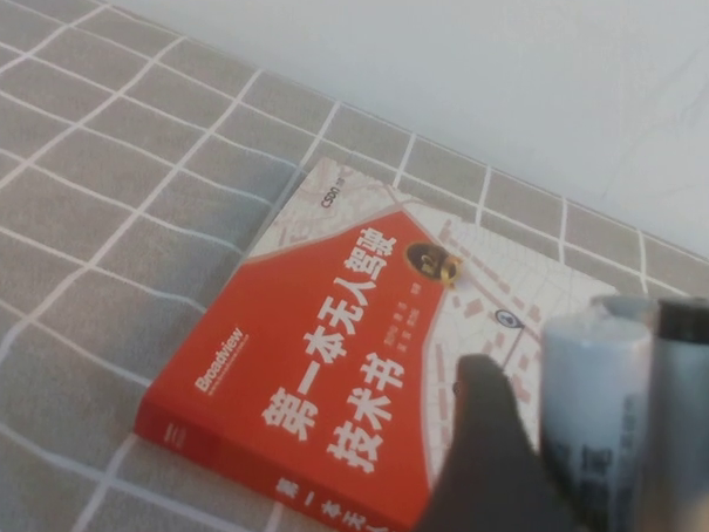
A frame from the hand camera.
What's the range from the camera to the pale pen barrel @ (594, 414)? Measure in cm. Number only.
9.1

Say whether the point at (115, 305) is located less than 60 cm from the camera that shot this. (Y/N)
Y

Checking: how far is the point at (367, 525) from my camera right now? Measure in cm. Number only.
20.6

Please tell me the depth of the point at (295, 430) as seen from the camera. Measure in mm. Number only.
216

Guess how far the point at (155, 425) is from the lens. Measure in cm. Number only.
20.9

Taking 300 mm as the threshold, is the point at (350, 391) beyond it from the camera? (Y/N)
N

